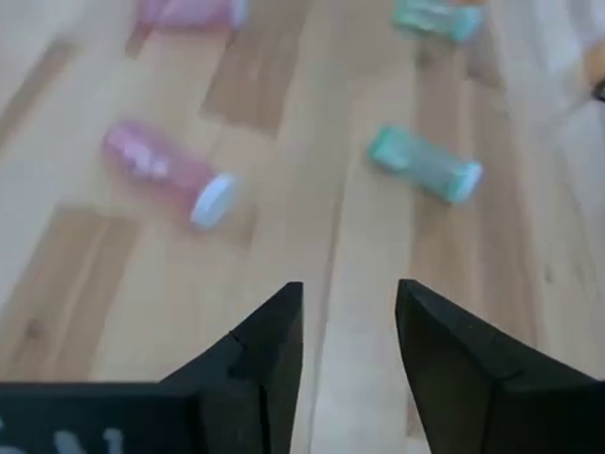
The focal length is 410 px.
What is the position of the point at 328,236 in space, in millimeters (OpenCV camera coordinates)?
(14, 5, 216)

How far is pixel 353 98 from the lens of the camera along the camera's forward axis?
26.9 cm

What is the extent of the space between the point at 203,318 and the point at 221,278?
0.02 meters

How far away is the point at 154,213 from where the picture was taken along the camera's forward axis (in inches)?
7.70

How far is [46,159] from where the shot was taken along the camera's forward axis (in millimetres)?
193

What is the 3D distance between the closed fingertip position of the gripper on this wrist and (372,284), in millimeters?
104

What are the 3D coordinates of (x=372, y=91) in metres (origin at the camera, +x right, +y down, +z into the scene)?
(0.048, -0.092, 0.278)

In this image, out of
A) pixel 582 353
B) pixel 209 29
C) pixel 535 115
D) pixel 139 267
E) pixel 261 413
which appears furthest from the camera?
pixel 535 115

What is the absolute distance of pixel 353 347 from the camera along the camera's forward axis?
19.1cm

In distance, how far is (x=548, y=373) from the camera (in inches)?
2.29

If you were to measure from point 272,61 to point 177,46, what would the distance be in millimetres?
59

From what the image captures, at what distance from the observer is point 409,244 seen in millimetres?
227

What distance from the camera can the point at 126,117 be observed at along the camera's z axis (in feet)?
0.70

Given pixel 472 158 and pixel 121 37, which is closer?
pixel 121 37

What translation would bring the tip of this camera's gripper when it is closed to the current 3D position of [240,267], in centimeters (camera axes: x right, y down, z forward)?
(-4.2, 0.0, 8.6)

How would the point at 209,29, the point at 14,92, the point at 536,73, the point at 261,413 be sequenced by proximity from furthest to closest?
the point at 536,73, the point at 209,29, the point at 14,92, the point at 261,413

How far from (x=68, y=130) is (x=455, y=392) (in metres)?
0.21

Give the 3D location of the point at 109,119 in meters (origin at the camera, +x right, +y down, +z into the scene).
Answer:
(-0.100, -0.056, 0.212)

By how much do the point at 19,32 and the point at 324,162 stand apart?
18.0 centimetres

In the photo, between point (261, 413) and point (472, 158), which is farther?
point (472, 158)

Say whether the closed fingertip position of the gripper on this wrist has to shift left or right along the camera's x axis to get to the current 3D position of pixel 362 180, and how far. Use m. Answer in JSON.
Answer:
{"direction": "right", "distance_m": 0.022}

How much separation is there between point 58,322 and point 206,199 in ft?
0.26

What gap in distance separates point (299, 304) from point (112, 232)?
12.9 cm

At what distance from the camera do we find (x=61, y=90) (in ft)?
0.70

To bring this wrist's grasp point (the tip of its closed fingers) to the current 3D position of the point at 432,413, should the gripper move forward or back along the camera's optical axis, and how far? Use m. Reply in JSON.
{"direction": "back", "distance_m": 0.029}

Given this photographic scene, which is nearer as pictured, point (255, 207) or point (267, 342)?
point (267, 342)

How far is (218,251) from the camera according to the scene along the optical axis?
0.641ft
